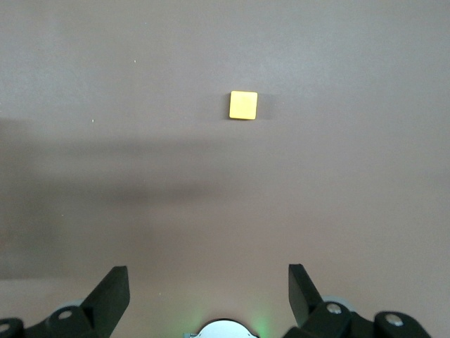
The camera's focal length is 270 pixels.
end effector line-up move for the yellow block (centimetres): right: 4.6 and up: 14.2
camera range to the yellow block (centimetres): 52.5
